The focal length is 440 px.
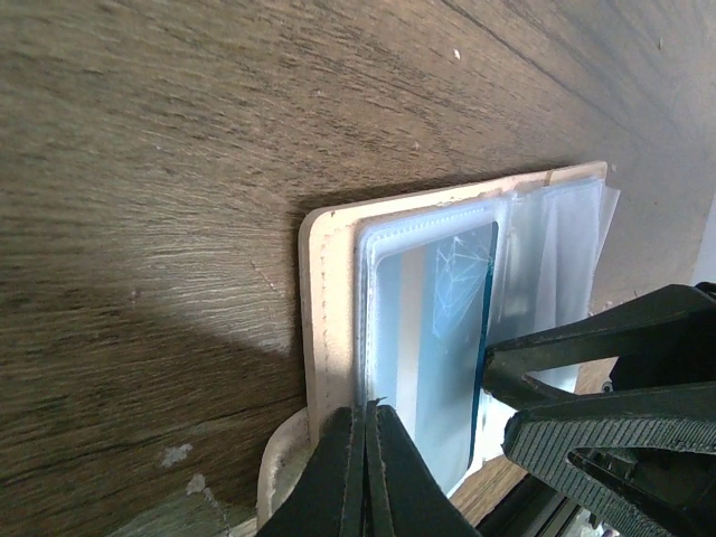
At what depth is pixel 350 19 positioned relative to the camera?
0.079m

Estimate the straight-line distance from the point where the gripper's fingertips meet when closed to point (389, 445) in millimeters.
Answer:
25

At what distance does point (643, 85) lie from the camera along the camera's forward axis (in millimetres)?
224

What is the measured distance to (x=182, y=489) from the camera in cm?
7.4

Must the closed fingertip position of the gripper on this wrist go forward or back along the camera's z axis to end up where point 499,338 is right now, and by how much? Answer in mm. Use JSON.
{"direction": "forward", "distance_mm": 51}

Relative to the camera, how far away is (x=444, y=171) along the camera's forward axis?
11.0cm

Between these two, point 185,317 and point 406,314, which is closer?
point 185,317

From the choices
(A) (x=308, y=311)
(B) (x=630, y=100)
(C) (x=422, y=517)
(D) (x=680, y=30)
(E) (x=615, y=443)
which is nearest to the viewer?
(C) (x=422, y=517)

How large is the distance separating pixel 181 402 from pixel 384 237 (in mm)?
49

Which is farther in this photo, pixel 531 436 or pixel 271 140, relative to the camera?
pixel 531 436

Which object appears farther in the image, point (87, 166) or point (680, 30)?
point (680, 30)

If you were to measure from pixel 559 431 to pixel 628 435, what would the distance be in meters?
0.016

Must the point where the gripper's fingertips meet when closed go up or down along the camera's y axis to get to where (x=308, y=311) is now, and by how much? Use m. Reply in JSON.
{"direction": "up", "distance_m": 0.027}

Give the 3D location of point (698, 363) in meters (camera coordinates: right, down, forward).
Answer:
(0.112, 0.030, 0.144)

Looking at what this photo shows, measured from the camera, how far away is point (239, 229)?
0.072m

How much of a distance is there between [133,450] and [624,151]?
25.0 centimetres

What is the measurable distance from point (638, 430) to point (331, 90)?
104 mm

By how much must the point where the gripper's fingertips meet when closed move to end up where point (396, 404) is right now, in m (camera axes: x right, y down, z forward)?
(0.008, -0.002, 0.012)

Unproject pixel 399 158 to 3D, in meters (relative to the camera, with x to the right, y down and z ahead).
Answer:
(0.008, -0.025, 0.097)

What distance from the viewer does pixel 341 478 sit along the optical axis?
0.062 meters

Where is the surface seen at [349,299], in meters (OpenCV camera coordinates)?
(-0.003, 0.005, 0.089)

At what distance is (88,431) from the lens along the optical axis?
0.061m

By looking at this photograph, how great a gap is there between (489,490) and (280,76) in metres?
0.184

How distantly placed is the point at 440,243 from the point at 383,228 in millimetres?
22

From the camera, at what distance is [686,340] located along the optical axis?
0.462ft

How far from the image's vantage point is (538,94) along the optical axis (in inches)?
5.50

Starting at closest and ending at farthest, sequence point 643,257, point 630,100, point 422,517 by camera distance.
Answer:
point 422,517 → point 630,100 → point 643,257
